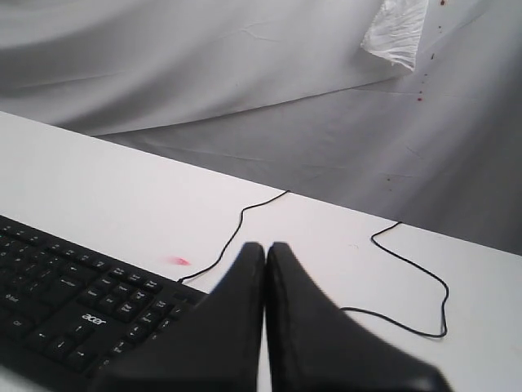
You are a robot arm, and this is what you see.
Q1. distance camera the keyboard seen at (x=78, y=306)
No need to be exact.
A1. roughly 365 mm

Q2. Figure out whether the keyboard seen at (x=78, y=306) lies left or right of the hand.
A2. left

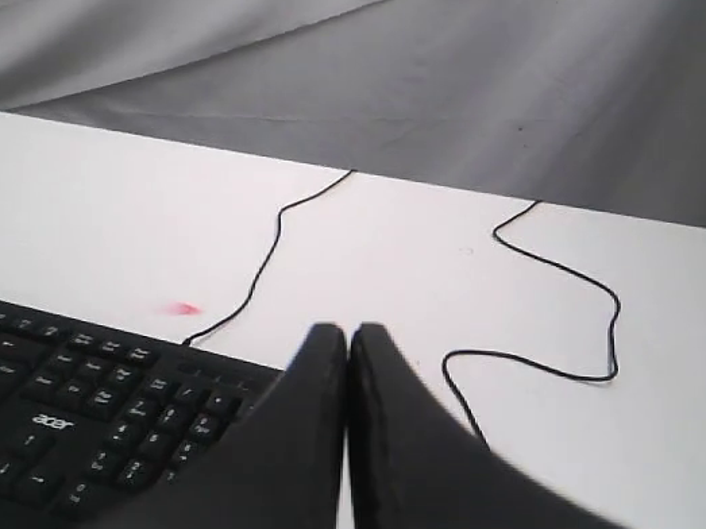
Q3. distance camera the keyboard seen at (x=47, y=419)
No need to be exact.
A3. roughly 367 mm

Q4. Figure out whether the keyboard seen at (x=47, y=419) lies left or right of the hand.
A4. left

